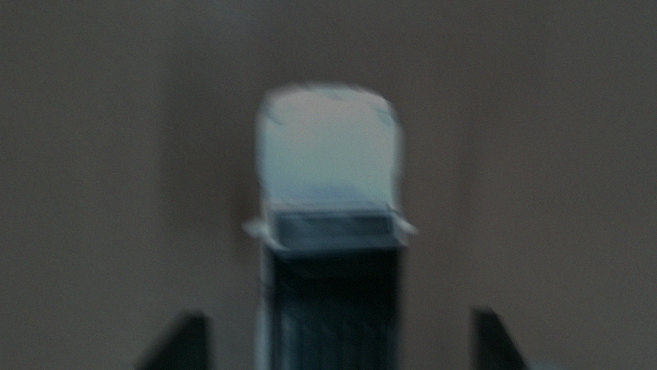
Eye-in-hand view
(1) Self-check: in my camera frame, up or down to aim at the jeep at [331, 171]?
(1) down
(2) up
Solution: (2)
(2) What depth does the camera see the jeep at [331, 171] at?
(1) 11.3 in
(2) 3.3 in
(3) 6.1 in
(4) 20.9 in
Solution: (3)
